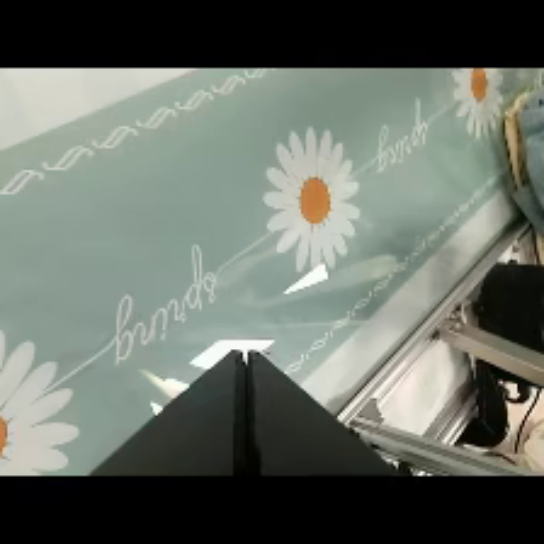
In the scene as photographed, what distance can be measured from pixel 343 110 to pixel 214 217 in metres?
0.172

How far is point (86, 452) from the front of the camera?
14.29 inches

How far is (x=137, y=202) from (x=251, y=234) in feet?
0.334

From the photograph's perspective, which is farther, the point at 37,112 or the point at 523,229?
the point at 523,229

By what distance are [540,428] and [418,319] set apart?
1.063 ft

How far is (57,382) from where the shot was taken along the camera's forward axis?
0.347 meters

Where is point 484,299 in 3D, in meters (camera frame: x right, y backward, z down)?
(0.260, -0.656, 0.021)

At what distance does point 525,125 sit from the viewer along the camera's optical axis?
71.5 centimetres

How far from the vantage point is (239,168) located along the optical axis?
16.96 inches

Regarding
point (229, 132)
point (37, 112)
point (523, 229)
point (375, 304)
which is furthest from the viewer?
point (523, 229)

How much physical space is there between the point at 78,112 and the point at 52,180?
0.145 feet

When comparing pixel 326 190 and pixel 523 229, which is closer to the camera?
pixel 326 190

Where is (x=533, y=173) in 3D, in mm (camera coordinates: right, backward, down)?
(345, -720, -133)

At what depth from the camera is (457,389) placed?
67.8 centimetres

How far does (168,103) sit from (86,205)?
3.60 inches

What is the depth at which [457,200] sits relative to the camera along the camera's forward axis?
0.652 meters

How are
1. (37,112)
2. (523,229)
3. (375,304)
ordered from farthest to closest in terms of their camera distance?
1. (523,229)
2. (375,304)
3. (37,112)

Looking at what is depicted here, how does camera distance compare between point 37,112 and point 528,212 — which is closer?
point 37,112

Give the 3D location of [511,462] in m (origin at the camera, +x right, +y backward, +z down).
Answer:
(0.333, -0.754, 0.235)

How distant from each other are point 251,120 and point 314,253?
0.125m

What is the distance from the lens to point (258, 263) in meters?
0.451

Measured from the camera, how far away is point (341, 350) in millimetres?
527

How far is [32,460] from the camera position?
0.340 metres
